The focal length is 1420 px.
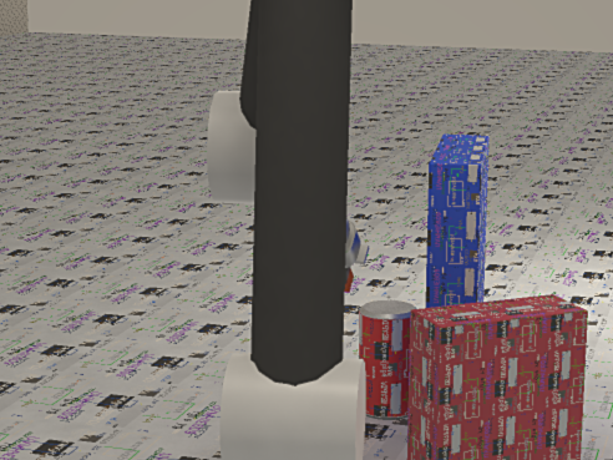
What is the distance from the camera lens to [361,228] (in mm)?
2521

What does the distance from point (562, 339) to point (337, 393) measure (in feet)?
1.10

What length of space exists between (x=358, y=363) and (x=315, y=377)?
1.52 inches

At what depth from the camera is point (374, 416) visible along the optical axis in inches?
61.91

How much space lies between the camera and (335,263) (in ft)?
3.54

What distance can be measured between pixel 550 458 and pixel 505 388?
0.303ft

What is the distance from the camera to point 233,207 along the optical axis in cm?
269.6

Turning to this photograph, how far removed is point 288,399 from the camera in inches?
42.07

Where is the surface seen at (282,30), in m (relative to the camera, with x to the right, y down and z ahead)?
(-0.018, -0.149, 1.061)

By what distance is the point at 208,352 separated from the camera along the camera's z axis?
1812 millimetres

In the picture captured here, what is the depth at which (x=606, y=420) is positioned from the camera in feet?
5.16

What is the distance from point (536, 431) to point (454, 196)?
0.25 metres

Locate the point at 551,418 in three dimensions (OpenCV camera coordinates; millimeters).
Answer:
(231, 178, 1336)

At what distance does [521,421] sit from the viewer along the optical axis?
4.343 feet
